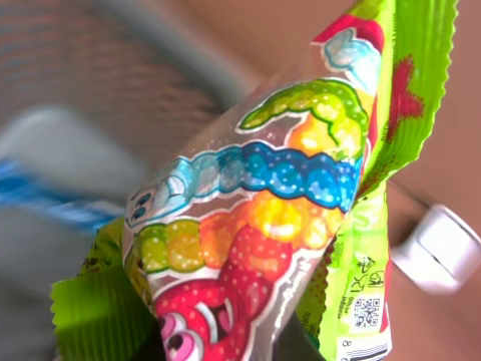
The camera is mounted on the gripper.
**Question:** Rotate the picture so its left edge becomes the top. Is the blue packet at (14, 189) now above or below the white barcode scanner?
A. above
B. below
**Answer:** A.

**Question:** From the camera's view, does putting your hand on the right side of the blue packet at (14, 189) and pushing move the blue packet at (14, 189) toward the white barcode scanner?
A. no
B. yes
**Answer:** A.

